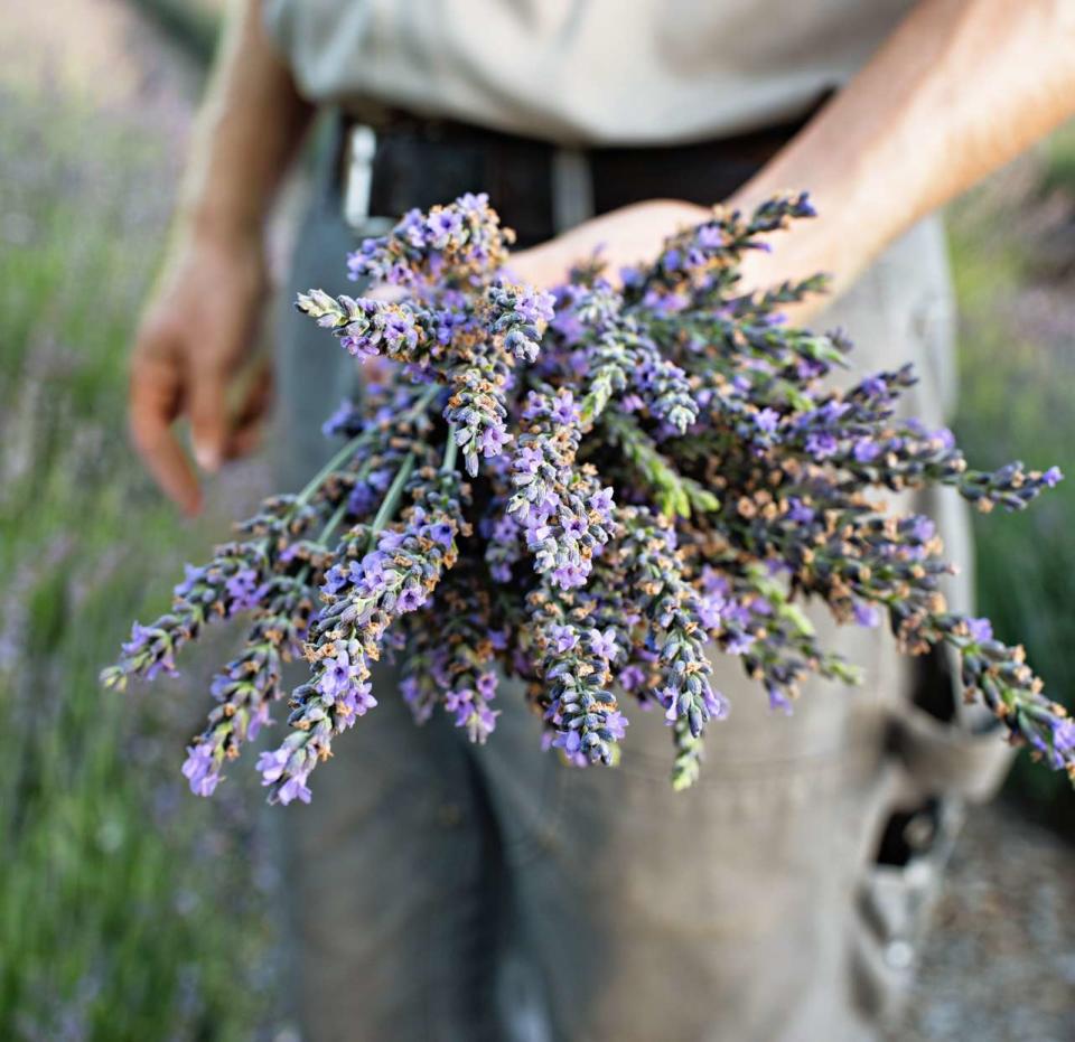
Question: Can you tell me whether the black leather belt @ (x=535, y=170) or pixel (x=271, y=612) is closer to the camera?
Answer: pixel (x=271, y=612)

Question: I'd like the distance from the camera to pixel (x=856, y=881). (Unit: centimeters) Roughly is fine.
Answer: 103 centimeters

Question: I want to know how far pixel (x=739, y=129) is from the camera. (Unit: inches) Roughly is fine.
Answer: 38 inches

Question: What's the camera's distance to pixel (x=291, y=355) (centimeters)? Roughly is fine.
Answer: 114 centimeters

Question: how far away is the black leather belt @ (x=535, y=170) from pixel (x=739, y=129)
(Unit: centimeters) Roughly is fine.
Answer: 12 centimeters

